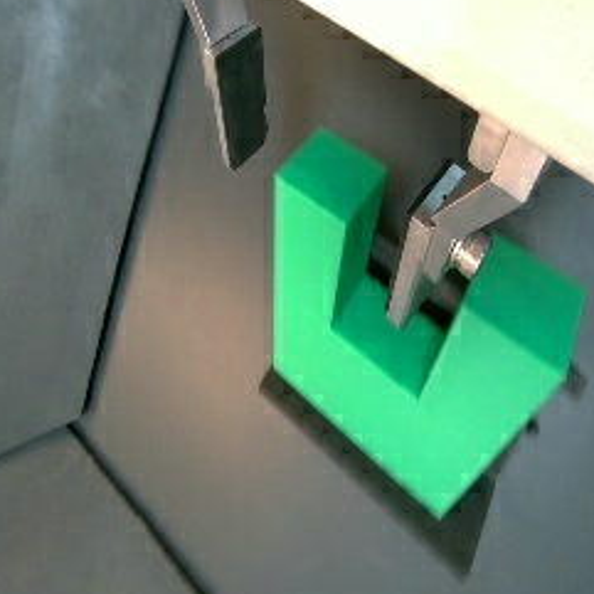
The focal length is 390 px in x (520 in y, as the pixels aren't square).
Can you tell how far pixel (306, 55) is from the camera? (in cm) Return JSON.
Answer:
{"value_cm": 22.7}
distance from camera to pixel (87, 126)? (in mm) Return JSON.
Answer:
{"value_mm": 258}
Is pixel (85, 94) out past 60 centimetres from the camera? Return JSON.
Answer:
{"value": false}
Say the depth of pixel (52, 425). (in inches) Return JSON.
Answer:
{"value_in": 12.4}
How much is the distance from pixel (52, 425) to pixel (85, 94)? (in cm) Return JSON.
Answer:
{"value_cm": 20.0}
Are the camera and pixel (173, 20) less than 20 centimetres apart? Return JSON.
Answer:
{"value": false}
